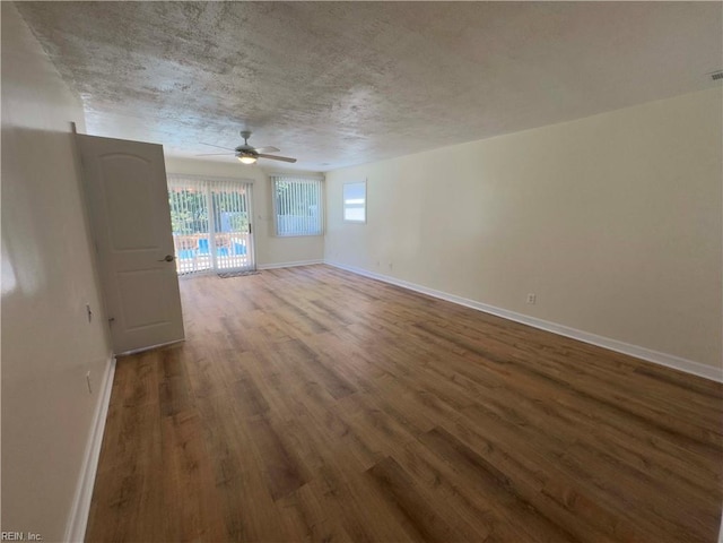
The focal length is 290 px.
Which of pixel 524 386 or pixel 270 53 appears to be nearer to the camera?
pixel 270 53

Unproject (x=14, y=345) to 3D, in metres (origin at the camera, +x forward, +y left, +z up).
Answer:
(0.96, 1.15, -0.24)

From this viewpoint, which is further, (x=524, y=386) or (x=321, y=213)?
(x=321, y=213)

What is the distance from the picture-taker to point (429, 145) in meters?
4.40

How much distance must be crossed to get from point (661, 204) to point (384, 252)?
158 inches

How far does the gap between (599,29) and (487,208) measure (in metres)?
2.52

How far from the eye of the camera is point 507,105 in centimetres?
273

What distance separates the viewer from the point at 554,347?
312 centimetres

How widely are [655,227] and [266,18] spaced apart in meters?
3.57

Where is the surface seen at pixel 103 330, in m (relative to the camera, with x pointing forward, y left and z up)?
(2.59, 2.29, -0.53)

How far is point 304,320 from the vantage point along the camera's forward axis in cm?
385

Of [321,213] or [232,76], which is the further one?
[321,213]

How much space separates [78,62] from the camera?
2.00m

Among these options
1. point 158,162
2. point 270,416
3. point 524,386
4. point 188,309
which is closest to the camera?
point 270,416

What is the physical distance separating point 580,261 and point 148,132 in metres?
5.50

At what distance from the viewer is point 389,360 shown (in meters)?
2.85

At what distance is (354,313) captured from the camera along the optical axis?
4117mm

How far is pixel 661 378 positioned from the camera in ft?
8.39

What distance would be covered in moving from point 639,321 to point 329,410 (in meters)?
3.12

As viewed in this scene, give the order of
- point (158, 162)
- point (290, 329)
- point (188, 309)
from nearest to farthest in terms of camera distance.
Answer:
point (158, 162) → point (290, 329) → point (188, 309)

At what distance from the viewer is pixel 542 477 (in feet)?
5.26

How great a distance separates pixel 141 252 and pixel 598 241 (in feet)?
15.5

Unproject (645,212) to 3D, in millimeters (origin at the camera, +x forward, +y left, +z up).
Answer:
(2756, -2685, 560)
